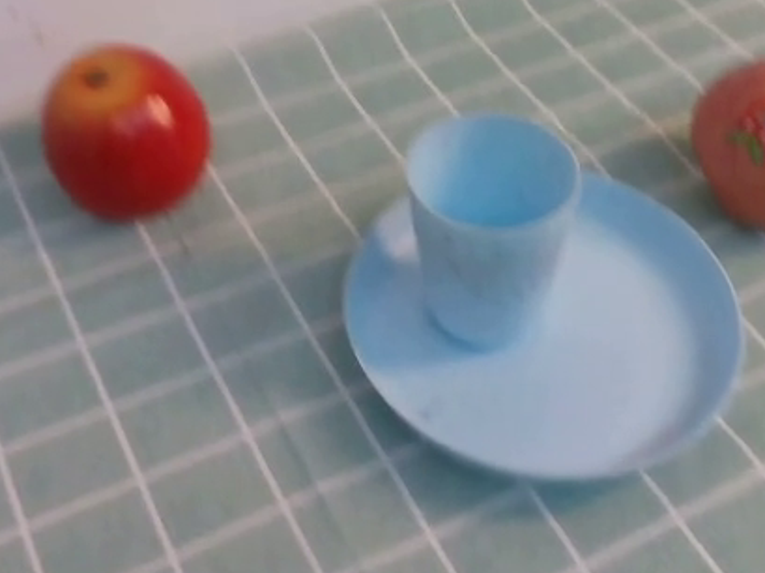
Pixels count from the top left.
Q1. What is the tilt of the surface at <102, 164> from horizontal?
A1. 78 degrees.

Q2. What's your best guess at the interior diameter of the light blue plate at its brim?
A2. 17.4cm.

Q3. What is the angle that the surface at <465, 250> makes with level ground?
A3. 86 degrees.

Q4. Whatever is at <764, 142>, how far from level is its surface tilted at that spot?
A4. 58 degrees.

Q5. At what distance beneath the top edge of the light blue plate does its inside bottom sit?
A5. 1.3cm.

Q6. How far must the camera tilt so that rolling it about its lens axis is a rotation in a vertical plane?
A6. 49 degrees.

